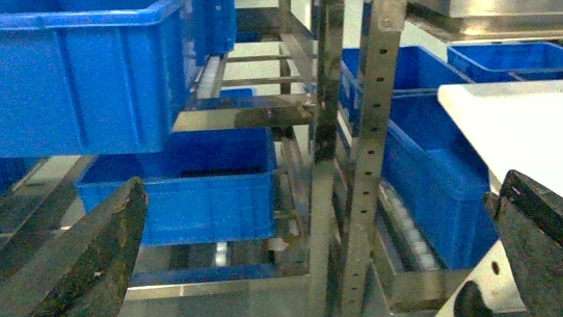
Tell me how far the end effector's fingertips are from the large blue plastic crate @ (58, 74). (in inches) 17.3
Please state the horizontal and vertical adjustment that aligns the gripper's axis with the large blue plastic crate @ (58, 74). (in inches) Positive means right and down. (-10.0, 5.4)
